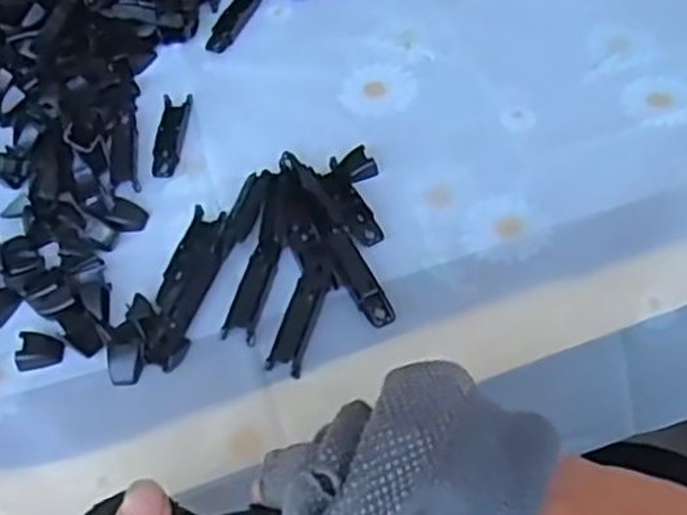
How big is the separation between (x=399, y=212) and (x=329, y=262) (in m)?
0.057

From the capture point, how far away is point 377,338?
0.405m

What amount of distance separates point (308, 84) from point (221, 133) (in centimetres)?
6.9

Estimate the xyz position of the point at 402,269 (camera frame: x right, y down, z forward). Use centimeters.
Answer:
(3.2, 0.7, 42.8)

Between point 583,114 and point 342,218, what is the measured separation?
0.538 feet

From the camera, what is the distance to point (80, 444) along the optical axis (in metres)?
0.381

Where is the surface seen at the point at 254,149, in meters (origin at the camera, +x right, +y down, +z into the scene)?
(-0.056, -0.067, 0.485)

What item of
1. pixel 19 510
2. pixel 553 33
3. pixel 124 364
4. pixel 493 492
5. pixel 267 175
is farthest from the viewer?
pixel 553 33

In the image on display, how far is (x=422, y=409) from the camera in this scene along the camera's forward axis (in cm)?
27.1

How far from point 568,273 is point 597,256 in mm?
18

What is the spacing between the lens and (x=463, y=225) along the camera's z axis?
443 mm

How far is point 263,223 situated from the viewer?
43.9 cm

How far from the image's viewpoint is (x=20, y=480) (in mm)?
371

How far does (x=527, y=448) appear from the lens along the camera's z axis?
268 millimetres

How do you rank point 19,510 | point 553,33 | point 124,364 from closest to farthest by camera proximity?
1. point 19,510
2. point 124,364
3. point 553,33

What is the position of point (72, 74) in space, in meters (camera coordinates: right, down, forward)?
(-0.174, -0.118, 0.498)

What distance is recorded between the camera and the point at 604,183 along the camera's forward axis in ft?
1.456

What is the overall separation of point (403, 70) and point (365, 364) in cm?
21.5

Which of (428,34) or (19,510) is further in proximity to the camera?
(428,34)

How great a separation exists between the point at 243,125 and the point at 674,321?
27.7cm

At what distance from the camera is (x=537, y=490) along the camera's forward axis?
257mm

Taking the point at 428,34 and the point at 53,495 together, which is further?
the point at 428,34

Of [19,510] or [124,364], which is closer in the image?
[19,510]
